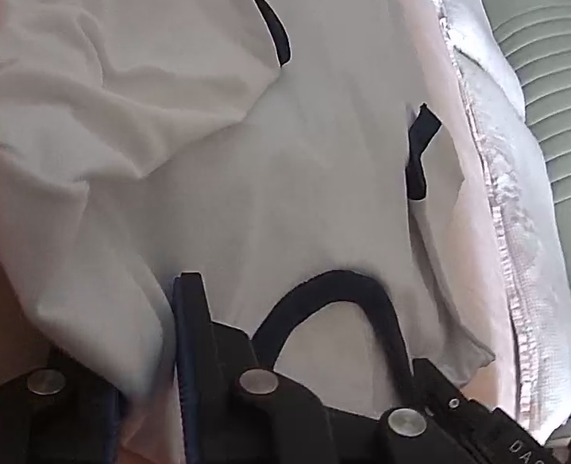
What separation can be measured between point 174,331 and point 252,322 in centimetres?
4.0

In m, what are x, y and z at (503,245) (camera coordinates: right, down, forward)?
(0.325, 0.029, 0.674)

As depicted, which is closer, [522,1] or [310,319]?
[310,319]

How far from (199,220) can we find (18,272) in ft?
0.206

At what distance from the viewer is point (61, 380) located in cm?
7.5

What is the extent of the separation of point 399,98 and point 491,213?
443 mm

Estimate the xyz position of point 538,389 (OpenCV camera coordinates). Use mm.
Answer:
(357, 220, 583)

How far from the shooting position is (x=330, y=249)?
18.8 centimetres

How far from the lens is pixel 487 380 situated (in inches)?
17.48

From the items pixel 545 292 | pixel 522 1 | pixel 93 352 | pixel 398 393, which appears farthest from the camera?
pixel 522 1

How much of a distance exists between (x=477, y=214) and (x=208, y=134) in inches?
19.96

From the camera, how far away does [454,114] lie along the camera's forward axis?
640 mm

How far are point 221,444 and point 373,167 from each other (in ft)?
0.633

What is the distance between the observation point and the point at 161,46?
0.127 metres

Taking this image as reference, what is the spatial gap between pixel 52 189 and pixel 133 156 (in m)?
0.032

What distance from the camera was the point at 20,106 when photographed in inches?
2.98

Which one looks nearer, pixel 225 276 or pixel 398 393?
pixel 225 276

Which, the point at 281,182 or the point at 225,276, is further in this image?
the point at 281,182

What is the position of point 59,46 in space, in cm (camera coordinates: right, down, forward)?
(-4.8, -4.0, 9.2)

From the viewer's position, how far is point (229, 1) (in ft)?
0.527

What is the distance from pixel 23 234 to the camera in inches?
2.82

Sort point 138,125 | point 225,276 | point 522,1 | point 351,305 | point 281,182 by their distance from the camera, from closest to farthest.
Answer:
point 138,125
point 225,276
point 281,182
point 351,305
point 522,1

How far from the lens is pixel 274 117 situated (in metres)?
0.177
